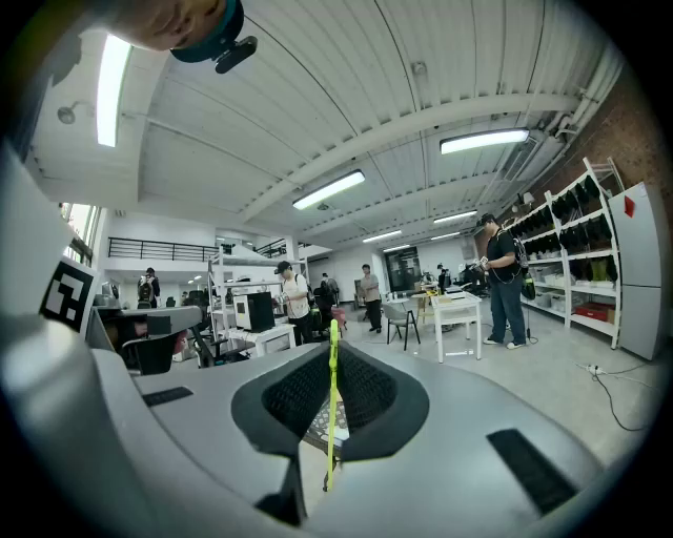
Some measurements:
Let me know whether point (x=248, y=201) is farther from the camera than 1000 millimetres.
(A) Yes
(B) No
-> A
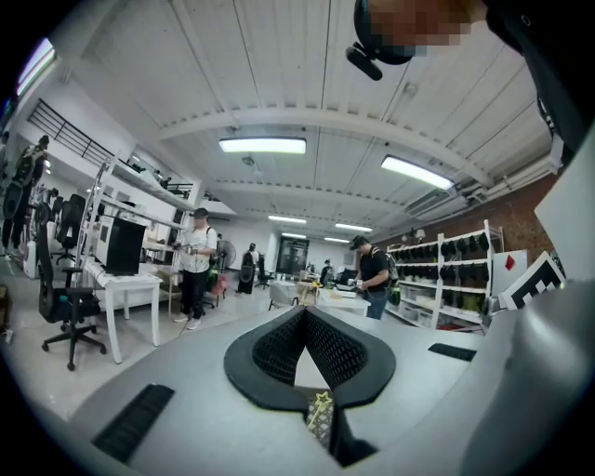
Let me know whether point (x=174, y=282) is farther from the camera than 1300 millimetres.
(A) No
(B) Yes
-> B
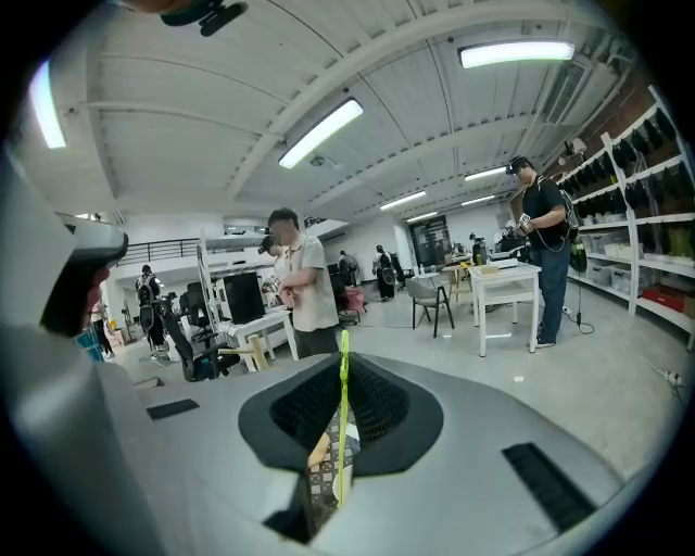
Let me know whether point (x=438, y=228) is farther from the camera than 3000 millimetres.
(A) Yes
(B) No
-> A
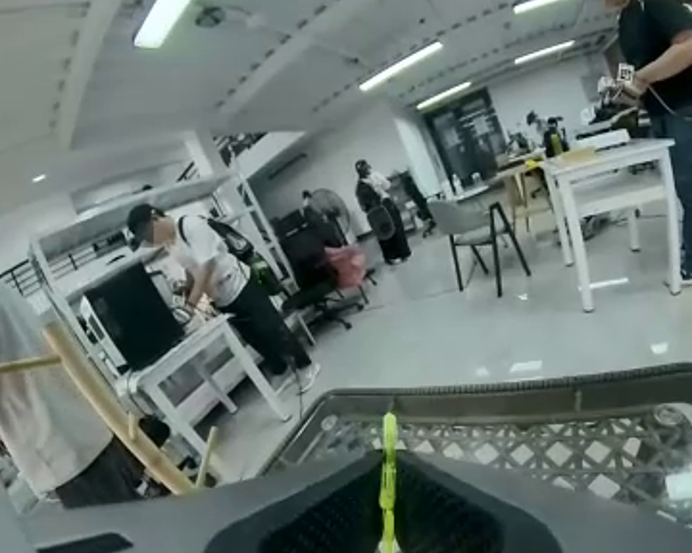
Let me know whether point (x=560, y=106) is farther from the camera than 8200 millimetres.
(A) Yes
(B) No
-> B
